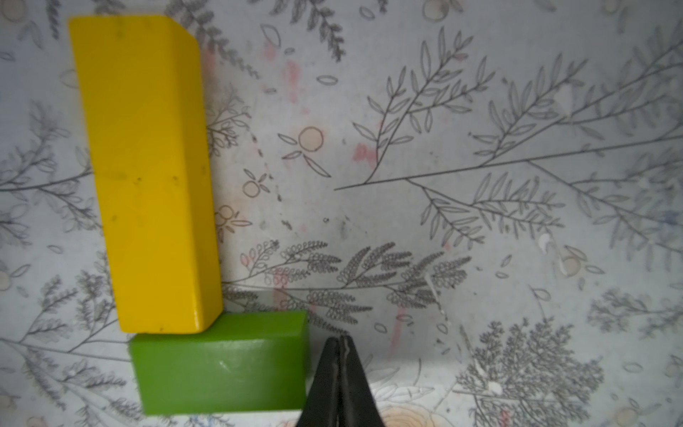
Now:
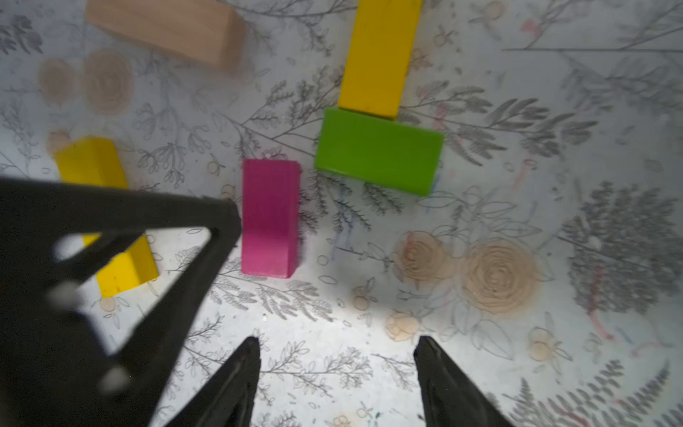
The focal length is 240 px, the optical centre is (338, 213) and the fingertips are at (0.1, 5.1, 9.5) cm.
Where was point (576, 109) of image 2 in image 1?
[443, 246]
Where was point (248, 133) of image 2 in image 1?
[33, 352]
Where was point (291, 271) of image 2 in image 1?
out of view
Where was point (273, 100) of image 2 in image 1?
[50, 304]
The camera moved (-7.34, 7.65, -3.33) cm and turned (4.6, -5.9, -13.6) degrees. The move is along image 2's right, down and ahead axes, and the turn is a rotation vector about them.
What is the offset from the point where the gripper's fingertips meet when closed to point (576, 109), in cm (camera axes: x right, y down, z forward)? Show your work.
Same point in image 1: (443, 246)
Lens distortion: small
Corrected for the turn = (443, 246) rotated by (-4.6, 5.9, 13.6) degrees = (462, 297)
Shift in y = 297 − 109 = 188 px
Pixels from centre = 297 − 213 = 84 px
Depth = (focal length × move down − pixels from centre × move ahead) / shift = (240 × 7.65 − 84 × (-3.33)) / 188 = (1836 − (-279.72)) / 188 = 2115.72 / 188 = 11.3 cm
Right of the camera ≈ 11.3 cm
Down from the camera ≈ -4.6 cm
Offset = (right, down, depth) − fingertips = (11.3, -4.6, 11.3) − (0.1, 5.1, 9.5) = (11.2, -9.7, 1.8) cm
Is that point where the fingertips would close? no
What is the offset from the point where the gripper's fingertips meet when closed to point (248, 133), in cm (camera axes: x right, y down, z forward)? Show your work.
Same point in image 1: (33, 352)
Lens distortion: small
Corrected for the turn = (33, 352) rotated by (-4.6, 5.9, 13.6) degrees = (58, 292)
Shift in x = 58 − 248 = -190 px
Pixels from centre = 58 − 338 = -280 px
Depth = (focal length × move right − pixels from centre × move ahead) / shift = (240 × (-7.34) − (-280) × (-3.33)) / (-190) = (-1761.6 − 932.4) / (-190) = -2694 / (-190) = 14.2 cm
Right of the camera ≈ -5.3 cm
Down from the camera ≈ -4.4 cm
Offset = (right, down, depth) − fingertips = (-5.3, -4.4, 14.2) − (0.1, 5.1, 9.5) = (-5.4, -9.5, 4.7) cm
Is that point where the fingertips would close? no
